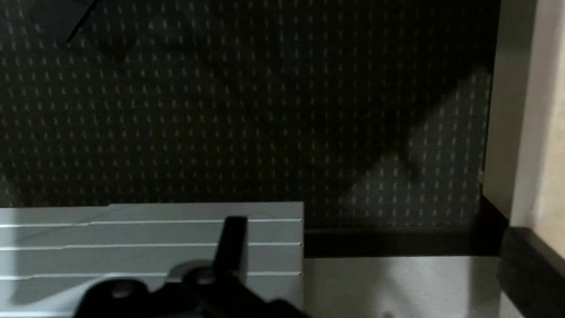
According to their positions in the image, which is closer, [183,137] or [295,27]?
[295,27]

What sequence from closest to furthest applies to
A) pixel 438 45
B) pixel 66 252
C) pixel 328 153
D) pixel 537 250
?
pixel 537 250 → pixel 66 252 → pixel 438 45 → pixel 328 153

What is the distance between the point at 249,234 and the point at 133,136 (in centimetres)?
37.8

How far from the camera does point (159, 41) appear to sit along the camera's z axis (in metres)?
0.84

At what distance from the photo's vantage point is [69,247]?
0.62 m

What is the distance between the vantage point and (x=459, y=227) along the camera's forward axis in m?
0.89

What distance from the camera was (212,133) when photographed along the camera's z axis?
2.880 ft

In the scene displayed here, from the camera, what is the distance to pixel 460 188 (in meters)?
0.87

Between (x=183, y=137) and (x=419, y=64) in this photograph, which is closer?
(x=419, y=64)

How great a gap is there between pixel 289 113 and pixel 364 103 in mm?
136

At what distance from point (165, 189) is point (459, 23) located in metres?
0.61

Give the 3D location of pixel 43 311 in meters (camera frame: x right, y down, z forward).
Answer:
(-0.245, 0.157, 0.481)

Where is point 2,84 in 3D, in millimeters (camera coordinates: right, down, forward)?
(-515, -136, 889)

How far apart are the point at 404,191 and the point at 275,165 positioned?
249 millimetres

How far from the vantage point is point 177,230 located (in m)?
0.66

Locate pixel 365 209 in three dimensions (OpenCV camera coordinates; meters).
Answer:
(0.160, 0.097, 0.892)

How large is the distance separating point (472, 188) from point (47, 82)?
0.81 m

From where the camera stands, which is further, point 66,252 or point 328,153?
point 328,153

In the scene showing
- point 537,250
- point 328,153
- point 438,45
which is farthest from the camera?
point 328,153

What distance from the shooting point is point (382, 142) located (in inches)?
33.61

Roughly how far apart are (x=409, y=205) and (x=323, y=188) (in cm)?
16.6

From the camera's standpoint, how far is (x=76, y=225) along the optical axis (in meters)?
0.69

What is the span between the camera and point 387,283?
79.3cm
